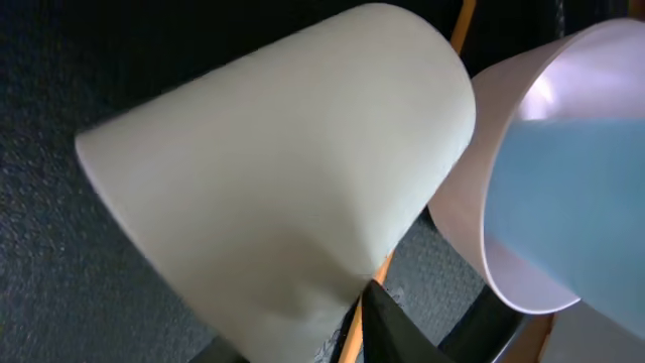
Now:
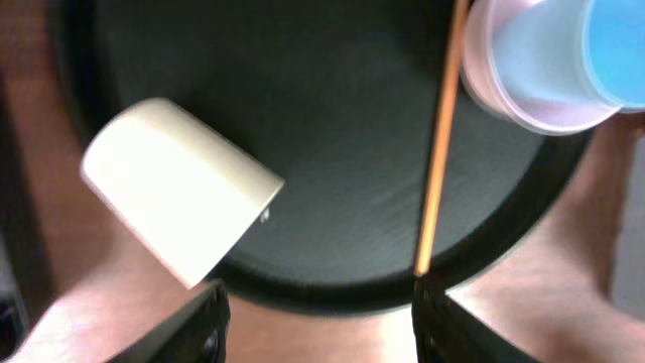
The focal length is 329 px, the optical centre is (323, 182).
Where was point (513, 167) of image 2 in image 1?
[453, 305]
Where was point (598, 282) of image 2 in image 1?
out of view
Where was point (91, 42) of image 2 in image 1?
out of view
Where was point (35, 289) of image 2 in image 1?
out of view
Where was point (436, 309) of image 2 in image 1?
on the gripper
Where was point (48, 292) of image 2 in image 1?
out of view
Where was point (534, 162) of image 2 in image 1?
[477, 299]
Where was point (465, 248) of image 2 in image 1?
out of view
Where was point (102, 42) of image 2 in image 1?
out of view
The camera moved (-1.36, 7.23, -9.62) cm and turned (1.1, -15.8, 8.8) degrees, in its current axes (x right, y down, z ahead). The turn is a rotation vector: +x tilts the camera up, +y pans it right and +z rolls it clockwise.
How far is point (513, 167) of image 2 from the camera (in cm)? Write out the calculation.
Match in image 1: (453, 305)
Lens distortion: small
Without the rotation = (453, 305) rotated by (-1.1, 15.8, -8.8) degrees = (598, 302)
Parallax in y = 302 − 167 = 135 px
Pixels from centre = 302 − 182 = 120 px
Depth = (focal length × move down − pixels from centre × move ahead) ÷ parallax = (329 × 7.23 − 120 × (-9.62)) ÷ 135 = (2378.67 − (-1154.4)) ÷ 135 = 3533.07 ÷ 135 = 26.2 cm
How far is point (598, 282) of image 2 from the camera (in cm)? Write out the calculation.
Match in image 1: out of view, so can't triangulate
Estimated depth ≈ 30.1 cm
